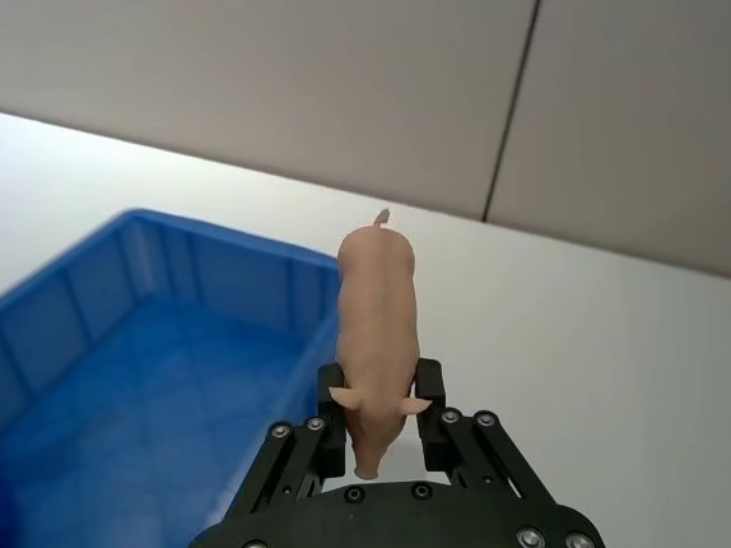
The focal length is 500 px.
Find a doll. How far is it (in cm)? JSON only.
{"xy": [377, 315], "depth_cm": 16.6}
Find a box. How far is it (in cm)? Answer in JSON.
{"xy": [150, 368], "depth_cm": 32.2}
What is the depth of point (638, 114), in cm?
42.2
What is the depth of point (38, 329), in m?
0.286
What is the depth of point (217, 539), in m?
0.100
